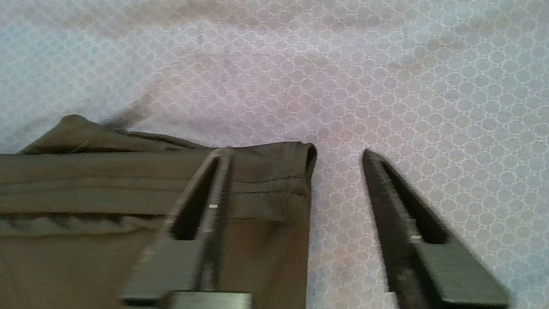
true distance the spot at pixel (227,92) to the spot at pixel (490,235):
19.2 cm
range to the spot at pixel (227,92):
19.1 cm
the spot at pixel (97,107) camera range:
19.8 cm
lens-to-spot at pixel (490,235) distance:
17.0 cm
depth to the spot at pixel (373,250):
18.1 cm
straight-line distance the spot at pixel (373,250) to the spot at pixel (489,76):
13.3 cm
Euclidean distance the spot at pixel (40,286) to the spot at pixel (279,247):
15.8 cm
